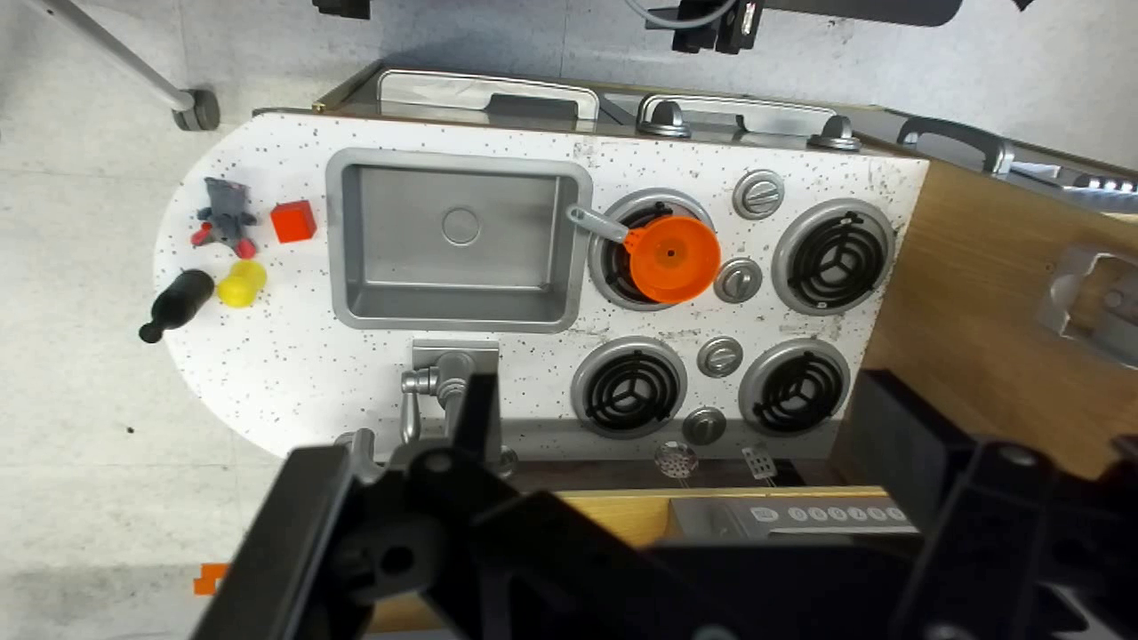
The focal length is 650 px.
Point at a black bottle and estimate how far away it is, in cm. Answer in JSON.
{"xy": [180, 300], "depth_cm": 58.5}
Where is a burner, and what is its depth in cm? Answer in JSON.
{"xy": [629, 380], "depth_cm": 72.8}
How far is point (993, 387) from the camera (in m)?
0.587
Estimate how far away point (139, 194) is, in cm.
109.5
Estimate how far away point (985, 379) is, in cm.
59.5
